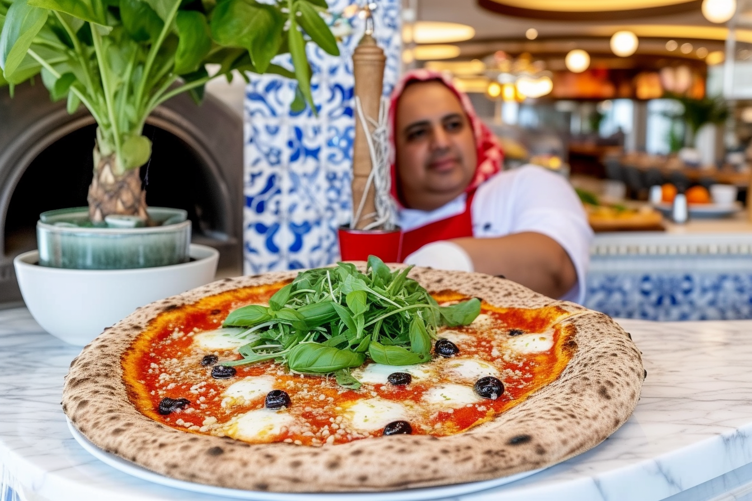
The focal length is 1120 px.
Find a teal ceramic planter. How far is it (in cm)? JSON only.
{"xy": [112, 240], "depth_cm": 87.2}
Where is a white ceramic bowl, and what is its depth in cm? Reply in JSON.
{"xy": [102, 292], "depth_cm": 85.3}
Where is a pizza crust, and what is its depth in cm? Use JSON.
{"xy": [382, 457], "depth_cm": 59.9}
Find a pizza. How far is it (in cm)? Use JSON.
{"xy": [356, 406], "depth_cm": 67.8}
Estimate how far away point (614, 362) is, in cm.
69.7
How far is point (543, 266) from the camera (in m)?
1.233
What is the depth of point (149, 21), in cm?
85.7
